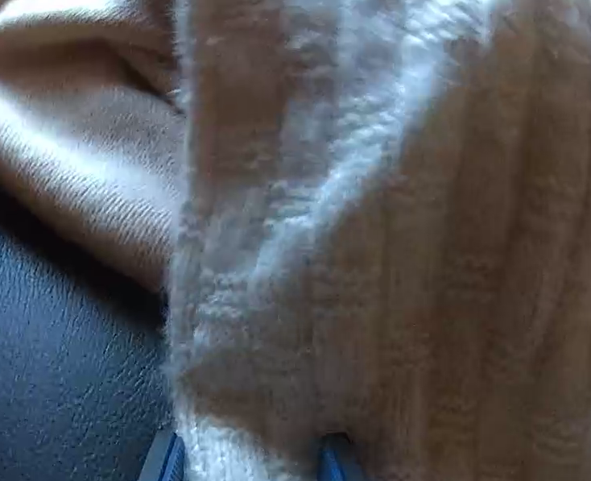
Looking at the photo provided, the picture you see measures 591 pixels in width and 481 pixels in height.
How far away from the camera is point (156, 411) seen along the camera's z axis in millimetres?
119

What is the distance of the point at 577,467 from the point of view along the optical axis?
103 millimetres

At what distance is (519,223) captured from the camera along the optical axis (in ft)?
0.337

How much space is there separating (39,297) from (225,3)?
0.095m

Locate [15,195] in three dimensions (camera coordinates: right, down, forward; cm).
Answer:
(-8.9, -1.7, 14.3)

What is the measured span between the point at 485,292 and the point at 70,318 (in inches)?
4.30

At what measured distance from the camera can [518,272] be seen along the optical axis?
10.4 cm

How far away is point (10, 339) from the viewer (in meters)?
0.121

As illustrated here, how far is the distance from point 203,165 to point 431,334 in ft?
0.206

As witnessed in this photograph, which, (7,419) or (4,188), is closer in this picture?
(7,419)

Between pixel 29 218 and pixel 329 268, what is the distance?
10.4 cm

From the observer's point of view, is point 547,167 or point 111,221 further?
point 111,221

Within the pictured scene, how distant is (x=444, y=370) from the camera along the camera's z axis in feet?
0.357

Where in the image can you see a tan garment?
(51, 105)

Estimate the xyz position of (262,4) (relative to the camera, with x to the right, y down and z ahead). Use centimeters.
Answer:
(-0.7, -5.5, 10.5)

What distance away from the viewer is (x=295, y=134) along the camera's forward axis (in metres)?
0.106

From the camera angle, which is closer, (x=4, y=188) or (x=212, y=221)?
(x=212, y=221)

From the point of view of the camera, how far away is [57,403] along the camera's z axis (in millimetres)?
114
